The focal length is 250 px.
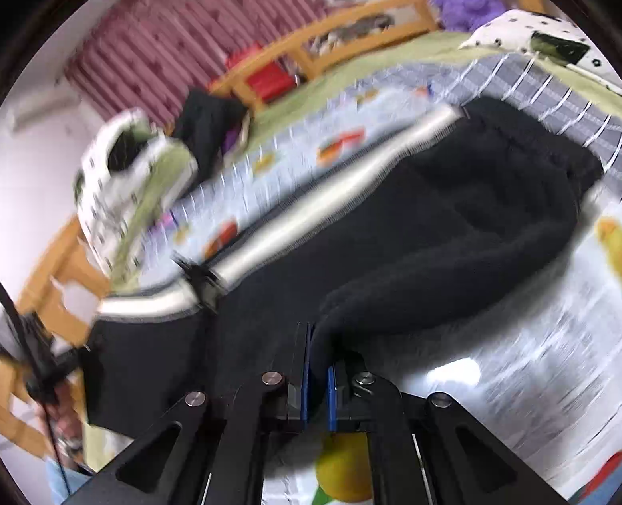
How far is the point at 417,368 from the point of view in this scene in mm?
133

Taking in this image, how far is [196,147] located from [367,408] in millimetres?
772

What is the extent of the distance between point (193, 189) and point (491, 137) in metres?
0.711

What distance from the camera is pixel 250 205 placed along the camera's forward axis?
392mm

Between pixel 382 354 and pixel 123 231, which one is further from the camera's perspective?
pixel 123 231

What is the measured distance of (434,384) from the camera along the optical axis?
12.1 cm

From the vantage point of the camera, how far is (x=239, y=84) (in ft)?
2.642

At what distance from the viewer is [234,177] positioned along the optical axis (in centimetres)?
55.3

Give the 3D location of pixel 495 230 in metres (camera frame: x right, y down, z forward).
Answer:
(0.138, -0.019, 0.147)

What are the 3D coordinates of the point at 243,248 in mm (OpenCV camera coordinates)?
(-81, -5, 289)

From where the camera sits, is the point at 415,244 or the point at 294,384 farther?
the point at 415,244

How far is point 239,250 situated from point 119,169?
0.629 m

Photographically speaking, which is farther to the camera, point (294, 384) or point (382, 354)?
point (382, 354)

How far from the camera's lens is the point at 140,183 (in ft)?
1.955

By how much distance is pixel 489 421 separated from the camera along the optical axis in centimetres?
8.2

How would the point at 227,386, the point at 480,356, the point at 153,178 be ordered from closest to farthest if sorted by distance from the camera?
the point at 480,356 < the point at 227,386 < the point at 153,178

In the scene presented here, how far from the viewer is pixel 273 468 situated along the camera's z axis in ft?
0.405

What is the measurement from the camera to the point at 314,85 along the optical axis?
2.524 ft

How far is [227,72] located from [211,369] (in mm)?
2366

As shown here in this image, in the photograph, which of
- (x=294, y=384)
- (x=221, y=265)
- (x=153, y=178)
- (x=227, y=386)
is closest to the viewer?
(x=294, y=384)

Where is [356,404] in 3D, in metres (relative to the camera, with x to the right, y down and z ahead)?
(0.014, 0.049, 0.067)

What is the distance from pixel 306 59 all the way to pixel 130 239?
95.1cm

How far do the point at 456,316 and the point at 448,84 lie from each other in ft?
1.218
